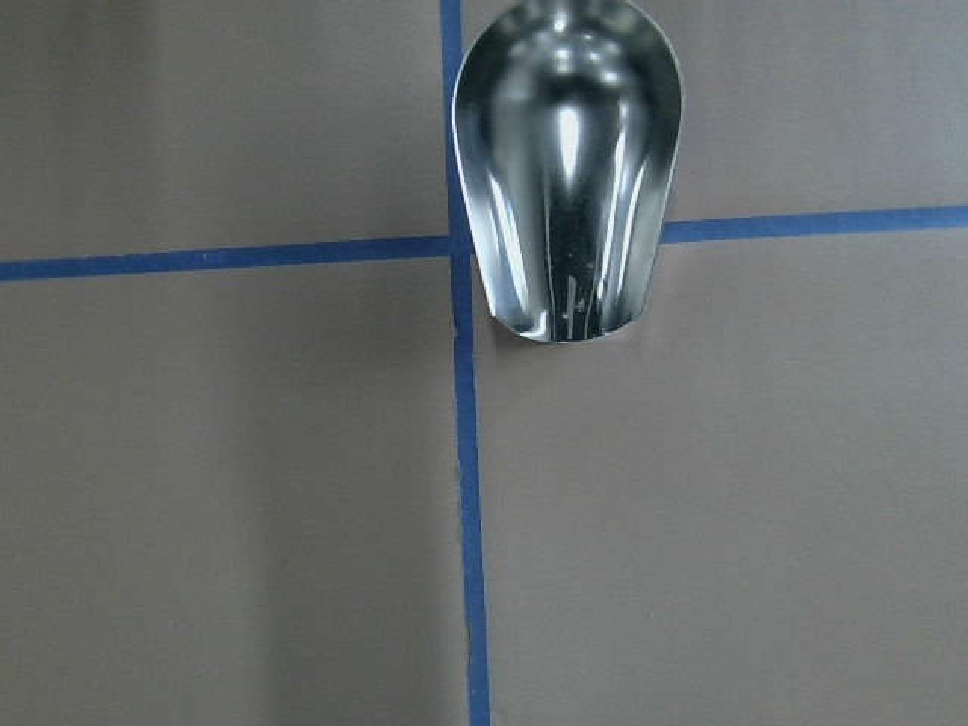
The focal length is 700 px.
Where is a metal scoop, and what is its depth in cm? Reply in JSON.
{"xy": [569, 86], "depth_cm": 29.7}
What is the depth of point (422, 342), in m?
0.340
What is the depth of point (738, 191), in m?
0.331
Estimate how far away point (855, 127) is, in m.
0.328
